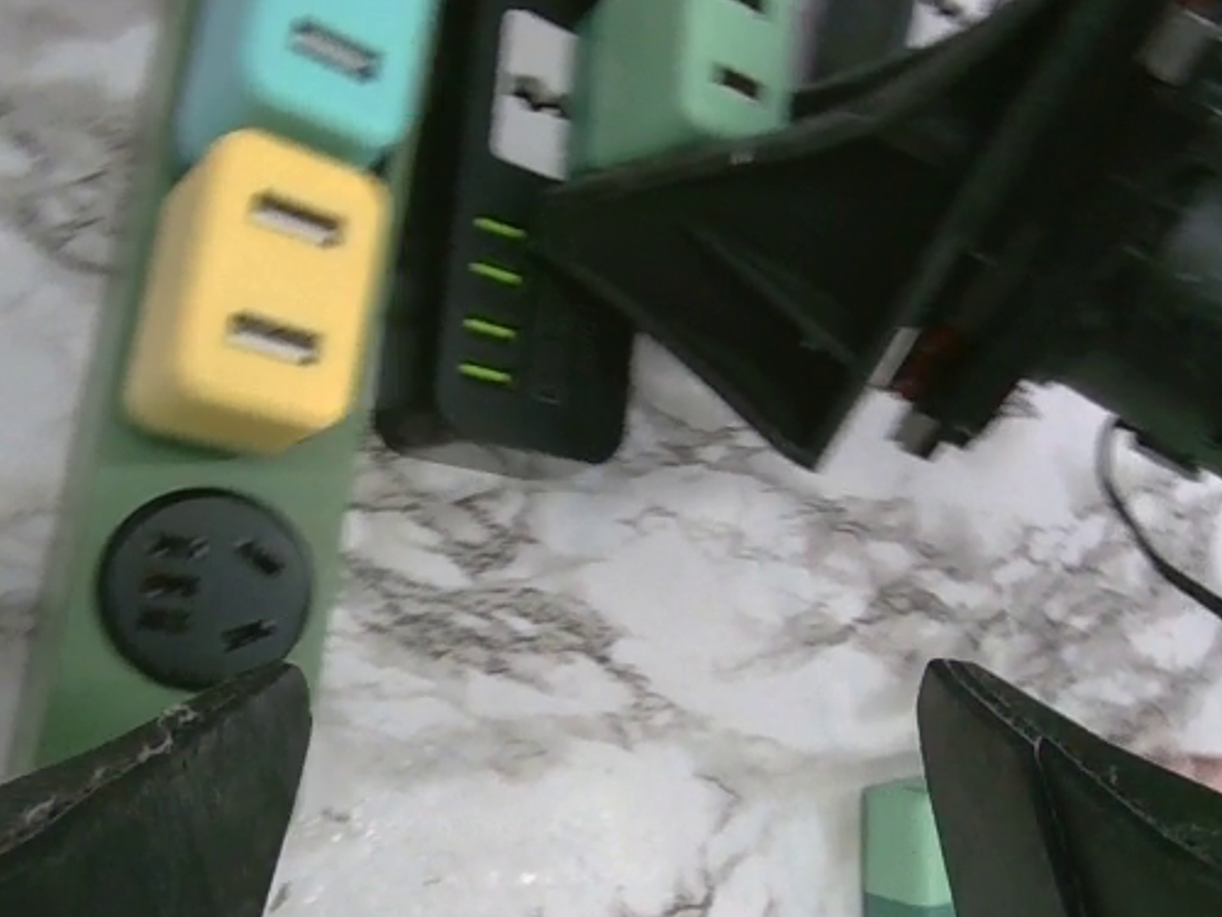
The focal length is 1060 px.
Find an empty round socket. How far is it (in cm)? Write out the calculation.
Position in the image: (203, 586)
Edge pixels: (101, 623), (306, 546)
Size in pixels = sqrt((306 - 101)^2 + (623 - 546)^2) = 219 px
True size: about 3.7 cm
Depth = focal length * true size / size in pixels = 1060 * 3.7 / 219 = 17.9 cm
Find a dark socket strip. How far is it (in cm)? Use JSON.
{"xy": [540, 408], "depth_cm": 22.7}
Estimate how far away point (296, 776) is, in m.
0.14
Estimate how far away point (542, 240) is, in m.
0.22
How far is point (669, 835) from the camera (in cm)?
28.7
